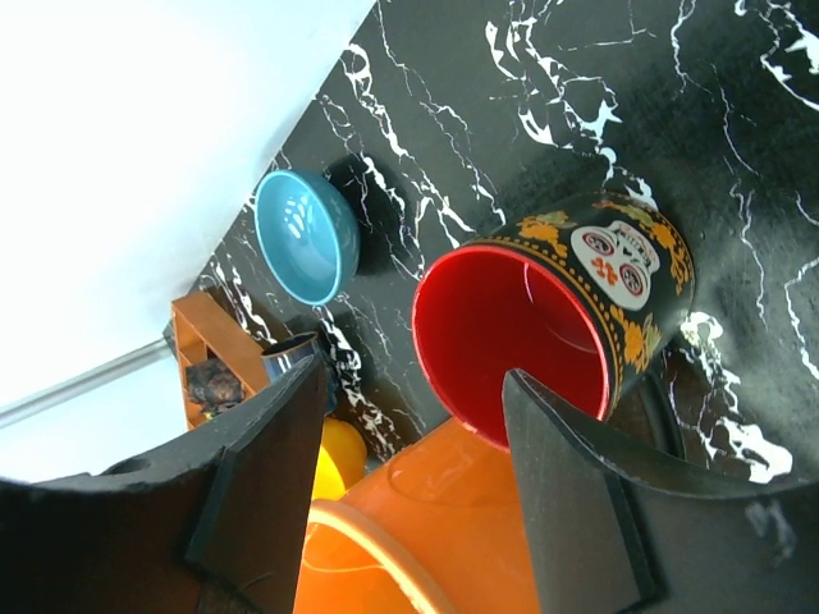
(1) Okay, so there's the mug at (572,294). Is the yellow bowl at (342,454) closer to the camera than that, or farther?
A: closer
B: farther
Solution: B
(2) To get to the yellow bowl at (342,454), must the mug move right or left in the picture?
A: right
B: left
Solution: B
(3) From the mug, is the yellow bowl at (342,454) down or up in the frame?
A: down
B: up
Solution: A
